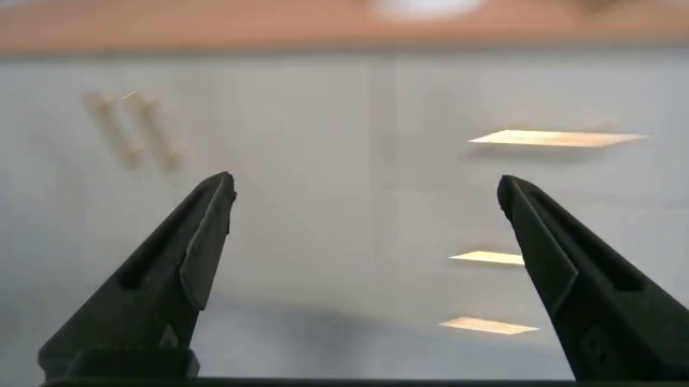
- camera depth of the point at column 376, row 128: 48.6 cm
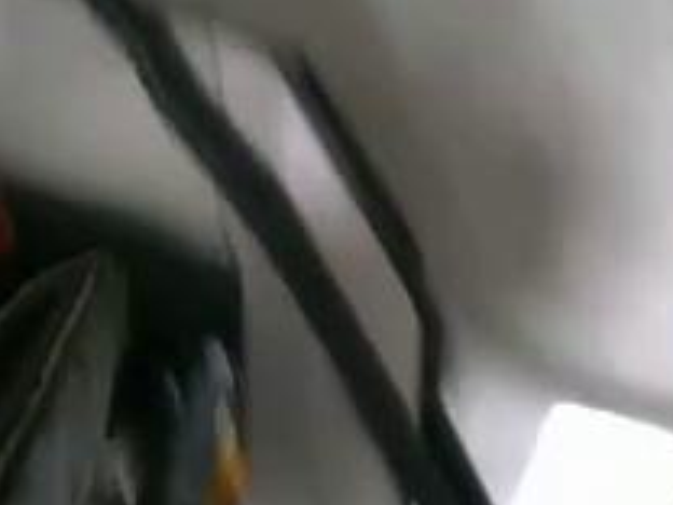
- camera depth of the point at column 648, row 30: 68.4 cm
